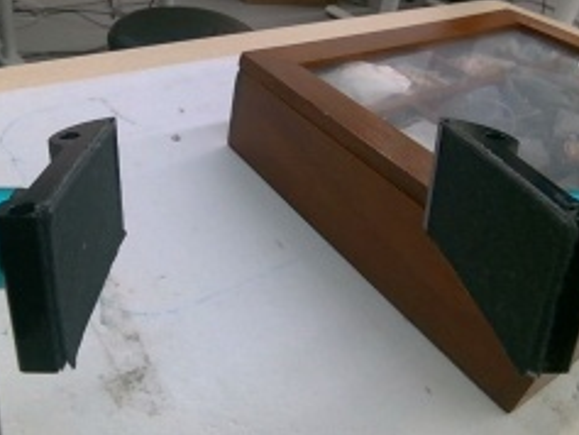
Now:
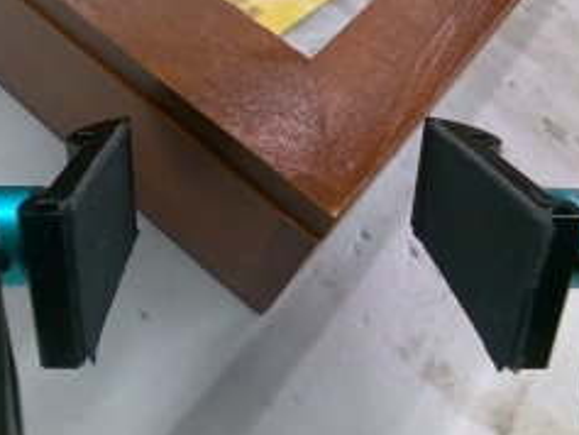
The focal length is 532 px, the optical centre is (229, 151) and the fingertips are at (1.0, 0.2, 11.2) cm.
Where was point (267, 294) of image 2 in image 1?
[511, 396]
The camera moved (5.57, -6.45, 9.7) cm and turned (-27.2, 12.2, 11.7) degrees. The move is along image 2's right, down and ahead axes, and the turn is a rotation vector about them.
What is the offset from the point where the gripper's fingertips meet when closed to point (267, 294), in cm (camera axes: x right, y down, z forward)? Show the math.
In image 1: (511, 396)
Lens distortion: small
With the camera's turn undone = (511, 396) rotated by (27.2, -12.2, -11.7) degrees = (377, 79)
Disparity in y = 79 - 294 = -215 px
Pixels from centre = 79 - 151 = -72 px
Depth = (focal length · move down - pixels from centre · move ahead) / disparity = (532 · (-6.45) - (-72) · 9.7) / (-215) = (-3431.4 - (-698.4)) / (-215) = -2733 / (-215) = 12.7 cm
Right of the camera = (x - centre x) · depth / focal length = (267 - 229) · 12.7 / 532 = 0.9 cm
Down from the camera = (y - centre y) · depth / focal length = (294 - 151) · 12.7 / 532 = 3.4 cm
From the fingertips = (right, down, depth) - fingertips = (0.9, 3.4, 12.7) - (1.0, 0.2, 11.2) = (-0.1, 3.2, 1.5) cm
Between the fingers? no
